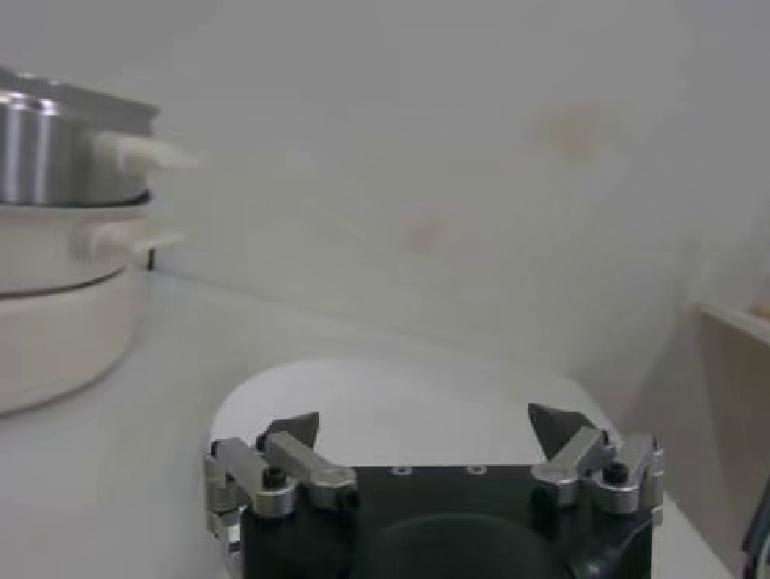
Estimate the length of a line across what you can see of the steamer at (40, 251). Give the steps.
Physical size ≈ 21.4 cm
Opposite edges: (40, 77), (40, 403)
Size in pixels = 403 − 77 = 326 px
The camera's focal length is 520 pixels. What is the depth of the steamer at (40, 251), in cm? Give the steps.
Distance from the camera = focal length × physical size ÷ size in pixels = 520 × 21.4 ÷ 326 = 34.1 cm
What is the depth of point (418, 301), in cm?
73.0
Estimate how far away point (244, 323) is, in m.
0.620
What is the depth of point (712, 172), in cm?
69.5
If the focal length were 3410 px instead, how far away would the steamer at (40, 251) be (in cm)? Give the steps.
Distance from the camera = focal length × physical size ÷ size in pixels = 3410 × 21.4 ÷ 326 = 223.8 cm
